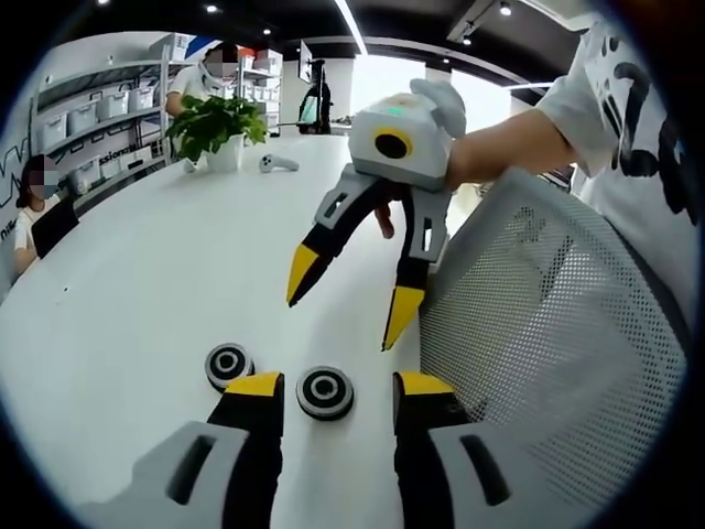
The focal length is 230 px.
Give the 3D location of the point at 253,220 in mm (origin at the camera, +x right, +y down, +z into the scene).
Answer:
(-171, -84, 394)

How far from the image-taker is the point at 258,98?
304.0 cm

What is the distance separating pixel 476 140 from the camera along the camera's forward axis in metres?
0.210

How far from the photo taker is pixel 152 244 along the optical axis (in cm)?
31.6

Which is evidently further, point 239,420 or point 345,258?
point 345,258

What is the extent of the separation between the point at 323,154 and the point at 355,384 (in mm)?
941

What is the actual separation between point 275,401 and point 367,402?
0.111 m

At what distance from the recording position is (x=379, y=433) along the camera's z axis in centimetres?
14.4

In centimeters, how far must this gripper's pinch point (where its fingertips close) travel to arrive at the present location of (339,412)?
5.9

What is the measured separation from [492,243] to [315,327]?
20.7 centimetres

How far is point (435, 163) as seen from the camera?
0.143 m

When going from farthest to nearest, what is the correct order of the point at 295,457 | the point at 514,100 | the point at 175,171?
the point at 514,100, the point at 175,171, the point at 295,457

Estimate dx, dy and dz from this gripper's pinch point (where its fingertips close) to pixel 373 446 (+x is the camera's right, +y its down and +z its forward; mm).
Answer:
(16, 74, 19)

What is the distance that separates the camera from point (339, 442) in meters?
0.136

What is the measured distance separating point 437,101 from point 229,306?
27.1 centimetres

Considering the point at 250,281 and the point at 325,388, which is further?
the point at 250,281

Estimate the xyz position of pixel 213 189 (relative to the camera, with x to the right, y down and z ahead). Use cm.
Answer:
(-37.2, -21.6, 54.0)

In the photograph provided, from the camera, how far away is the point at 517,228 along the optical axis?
189 millimetres

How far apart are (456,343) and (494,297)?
5.9 centimetres

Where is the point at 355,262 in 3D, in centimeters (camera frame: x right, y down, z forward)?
(1.0, -0.6, 31.4)

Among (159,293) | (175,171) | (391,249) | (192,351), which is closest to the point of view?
(192,351)

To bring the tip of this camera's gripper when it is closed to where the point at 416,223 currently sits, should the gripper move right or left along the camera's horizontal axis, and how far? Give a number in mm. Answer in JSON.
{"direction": "right", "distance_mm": 49}

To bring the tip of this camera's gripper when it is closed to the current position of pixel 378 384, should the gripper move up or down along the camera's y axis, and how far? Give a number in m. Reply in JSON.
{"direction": "down", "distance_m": 0.040}

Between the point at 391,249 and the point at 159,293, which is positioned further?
the point at 391,249

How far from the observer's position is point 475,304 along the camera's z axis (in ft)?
0.692

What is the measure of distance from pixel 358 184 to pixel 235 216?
31.5 centimetres

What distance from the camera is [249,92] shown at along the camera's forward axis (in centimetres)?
273.9
